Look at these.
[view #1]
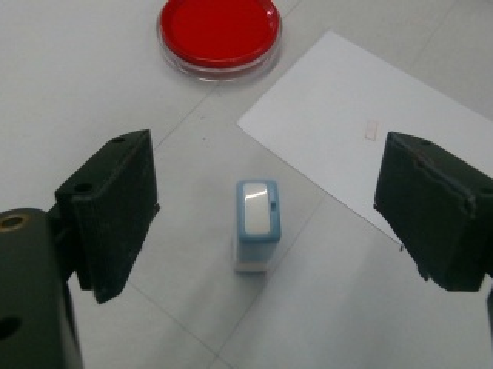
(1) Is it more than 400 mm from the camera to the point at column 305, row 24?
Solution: no
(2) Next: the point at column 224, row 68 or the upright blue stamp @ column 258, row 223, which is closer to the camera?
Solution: upright blue stamp @ column 258, row 223
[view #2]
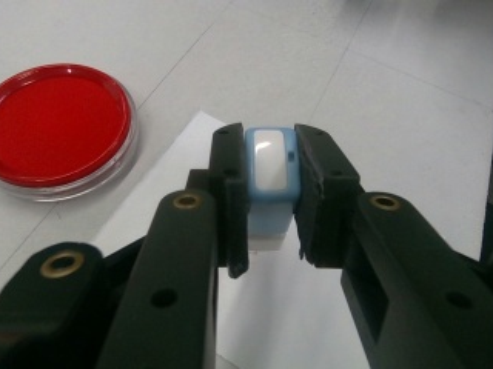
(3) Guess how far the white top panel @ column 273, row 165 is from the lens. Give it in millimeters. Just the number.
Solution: 101
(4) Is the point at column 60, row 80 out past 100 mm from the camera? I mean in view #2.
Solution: yes
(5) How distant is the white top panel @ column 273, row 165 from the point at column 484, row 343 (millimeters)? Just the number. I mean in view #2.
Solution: 67
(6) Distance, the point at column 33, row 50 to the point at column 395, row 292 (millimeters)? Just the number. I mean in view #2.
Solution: 246
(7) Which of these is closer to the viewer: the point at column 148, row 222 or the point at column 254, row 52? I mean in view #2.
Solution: point at column 148, row 222
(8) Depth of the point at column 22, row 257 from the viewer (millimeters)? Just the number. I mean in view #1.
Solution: 61
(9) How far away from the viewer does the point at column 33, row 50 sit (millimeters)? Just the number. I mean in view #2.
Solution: 211
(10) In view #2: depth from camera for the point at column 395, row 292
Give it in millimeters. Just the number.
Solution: 61
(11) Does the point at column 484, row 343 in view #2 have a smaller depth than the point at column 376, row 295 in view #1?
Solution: yes
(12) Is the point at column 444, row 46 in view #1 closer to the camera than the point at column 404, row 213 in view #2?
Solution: no
